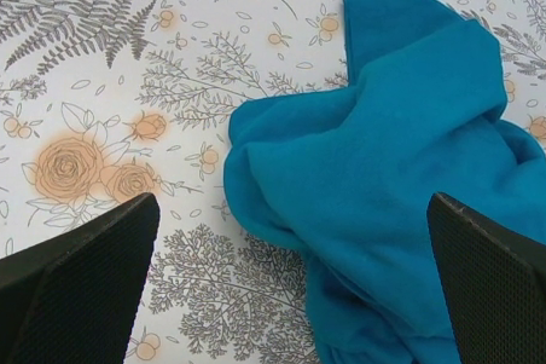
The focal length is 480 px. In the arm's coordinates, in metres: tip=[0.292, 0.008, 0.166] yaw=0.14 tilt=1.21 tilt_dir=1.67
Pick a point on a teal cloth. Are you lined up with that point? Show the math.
Teal cloth: pixel (335, 173)
Going straight down, the gripper lands at: (274, 243)
Error right in the image ≈ 0.025 m
Error up in the image ≈ 0.027 m
Image right, in the arm's axes = (cos(yaw), sin(yaw)) = (cos(0.14), sin(0.14)) = (0.990, 0.140)
Image up, in the arm's axes = (-sin(yaw), cos(yaw)) = (-0.140, 0.990)
Move = error right × image right + error up × image up = 0.025 × (0.990, 0.140) + 0.027 × (-0.140, 0.990) = (0.021, 0.030) m
Goal = tip + move = (0.292, 0.008) + (0.021, 0.030) = (0.313, 0.038) m
Length of the move = √(0.021² + 0.030²) = 0.037 m
Lined up (within 0.02 m)? 0.037 ≥ 0.02, so no
